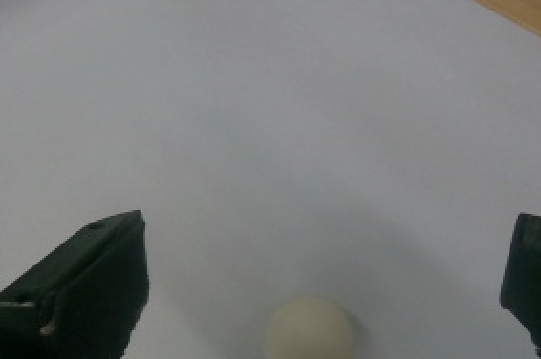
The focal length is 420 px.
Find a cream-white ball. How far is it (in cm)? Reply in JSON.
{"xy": [308, 331], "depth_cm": 17.7}
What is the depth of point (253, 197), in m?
0.240
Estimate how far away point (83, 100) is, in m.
0.265
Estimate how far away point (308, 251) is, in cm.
22.7
